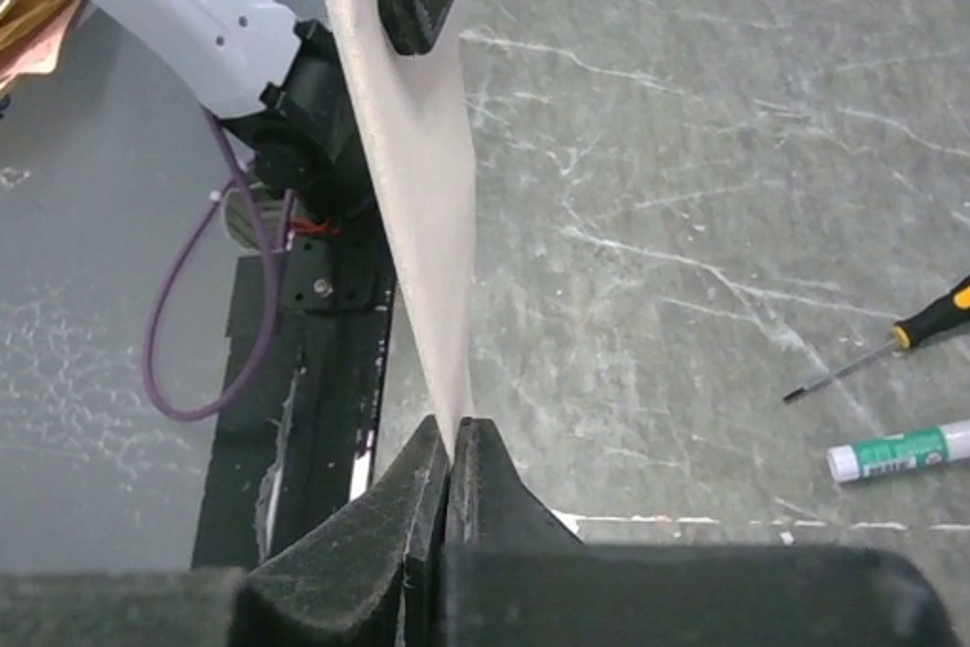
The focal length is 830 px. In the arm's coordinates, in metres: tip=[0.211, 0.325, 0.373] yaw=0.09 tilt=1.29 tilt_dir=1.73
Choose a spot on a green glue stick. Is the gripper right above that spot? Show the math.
Green glue stick: pixel (932, 446)
Going straight down, the gripper lands at: (635, 614)
Gap right in the picture ≈ 0.169 m
Gap up in the picture ≈ 0.082 m
Picture right, in the arm's axes = (cos(yaw), sin(yaw)) = (cos(0.09), sin(0.09)) = (0.996, 0.090)
Picture up, in the arm's axes = (-sin(yaw), cos(yaw)) = (-0.090, 0.996)
Move = gap right × picture right + gap up × picture up = 0.169 × (0.996, 0.090) + 0.082 × (-0.090, 0.996) = (0.161, 0.097) m
New position = tip + move = (0.211, 0.325) + (0.161, 0.097) = (0.372, 0.422) m
Length of the move = √(0.161² + 0.097²) = 0.188 m
Lined up (within 0.02 m)? 0.188 ≥ 0.02, so no
